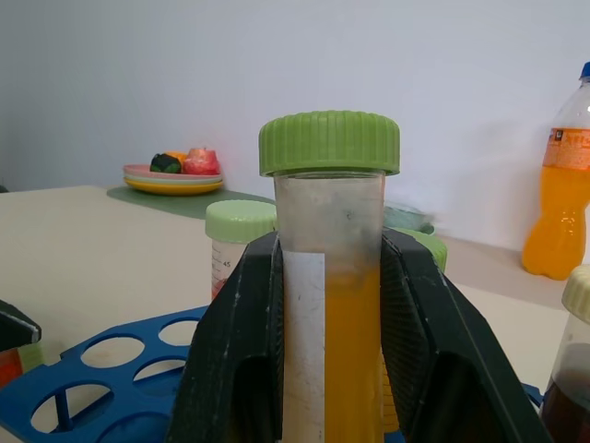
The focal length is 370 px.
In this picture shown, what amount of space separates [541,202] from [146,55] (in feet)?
2.678

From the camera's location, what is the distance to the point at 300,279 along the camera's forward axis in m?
0.080

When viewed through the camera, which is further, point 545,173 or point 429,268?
point 545,173

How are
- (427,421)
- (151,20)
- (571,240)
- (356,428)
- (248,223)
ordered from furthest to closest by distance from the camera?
1. (151,20)
2. (571,240)
3. (248,223)
4. (356,428)
5. (427,421)

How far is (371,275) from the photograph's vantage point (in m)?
0.082

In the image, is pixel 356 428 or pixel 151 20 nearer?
pixel 356 428

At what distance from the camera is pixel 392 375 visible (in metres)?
0.078

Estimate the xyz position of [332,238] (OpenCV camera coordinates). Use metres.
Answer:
(0.009, 0.004, 0.078)

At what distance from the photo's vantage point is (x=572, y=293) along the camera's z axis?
4.94 inches

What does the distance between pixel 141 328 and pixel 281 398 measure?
137 millimetres

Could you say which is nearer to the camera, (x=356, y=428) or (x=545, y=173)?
(x=356, y=428)

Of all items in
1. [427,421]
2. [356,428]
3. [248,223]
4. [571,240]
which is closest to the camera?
[427,421]

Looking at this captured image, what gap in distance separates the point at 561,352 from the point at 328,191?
0.121m

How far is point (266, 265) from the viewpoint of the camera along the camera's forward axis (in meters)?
0.076

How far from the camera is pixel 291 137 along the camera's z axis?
0.075 m

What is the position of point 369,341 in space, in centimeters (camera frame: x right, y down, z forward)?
(1.8, 2.8, 8.3)

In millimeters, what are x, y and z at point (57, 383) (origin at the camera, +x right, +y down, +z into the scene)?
(-91, 63, 140)

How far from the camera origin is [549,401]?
0.135m

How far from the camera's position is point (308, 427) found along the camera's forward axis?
8.2 centimetres

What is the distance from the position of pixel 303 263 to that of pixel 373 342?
25 millimetres

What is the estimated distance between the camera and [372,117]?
0.076 meters

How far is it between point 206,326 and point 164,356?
12.1 cm
